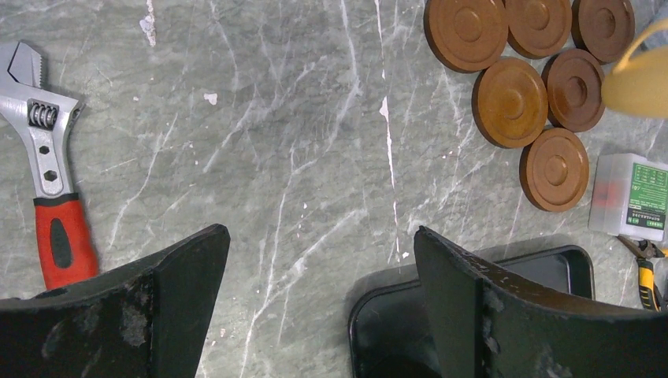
Input: In this image, how far are the gripper's fingertips from the black tray at pixel column 393, row 350? Use a full sentence.
Output: The distance separating the black tray at pixel column 393, row 350 from the fingertips is 29.1 cm.
